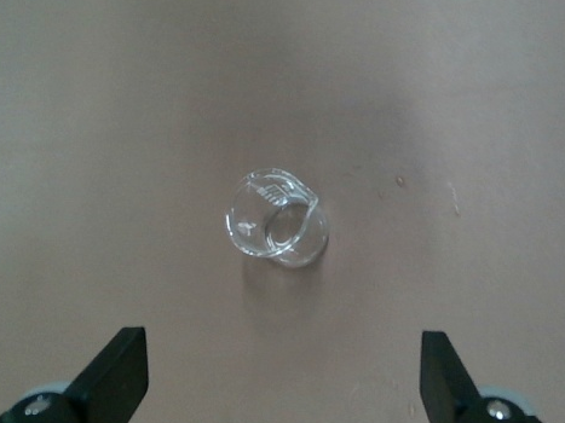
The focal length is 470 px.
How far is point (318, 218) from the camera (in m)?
0.30
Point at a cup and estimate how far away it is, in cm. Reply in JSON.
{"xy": [276, 221], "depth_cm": 30.7}
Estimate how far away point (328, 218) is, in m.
0.30
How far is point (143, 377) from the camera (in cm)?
14.8
